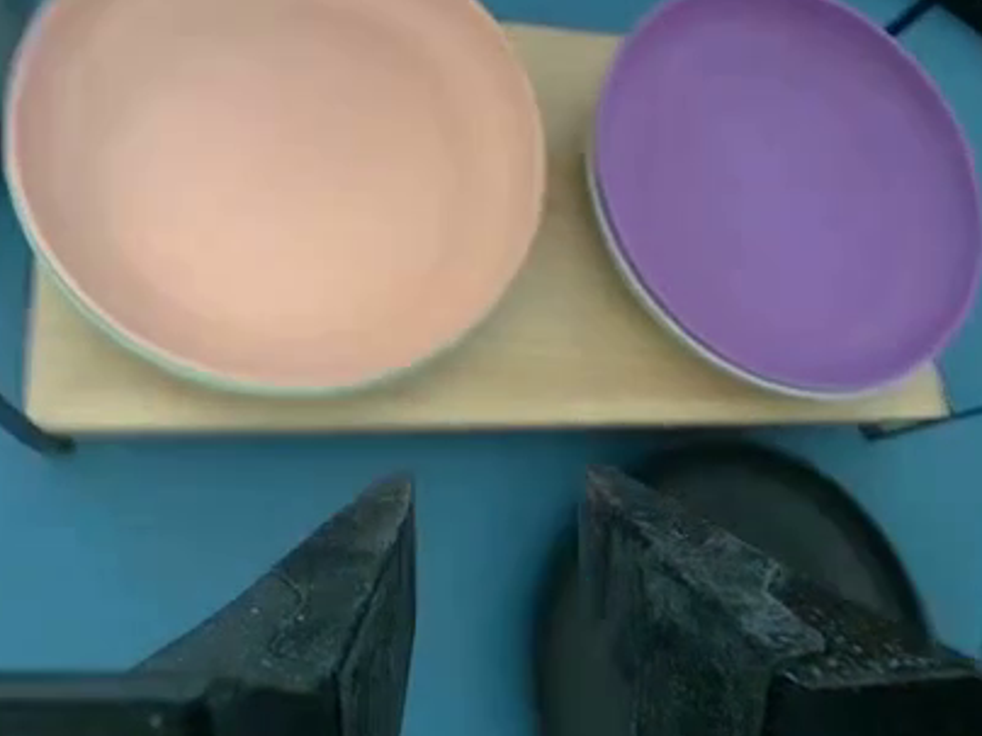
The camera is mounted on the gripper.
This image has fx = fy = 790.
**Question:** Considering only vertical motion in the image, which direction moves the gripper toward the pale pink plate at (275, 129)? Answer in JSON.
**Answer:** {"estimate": "up"}

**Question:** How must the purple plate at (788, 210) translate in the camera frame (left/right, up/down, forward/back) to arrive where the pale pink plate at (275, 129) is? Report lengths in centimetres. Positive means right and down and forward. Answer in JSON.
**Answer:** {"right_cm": -23.4, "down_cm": -2.3, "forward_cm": -4.9}

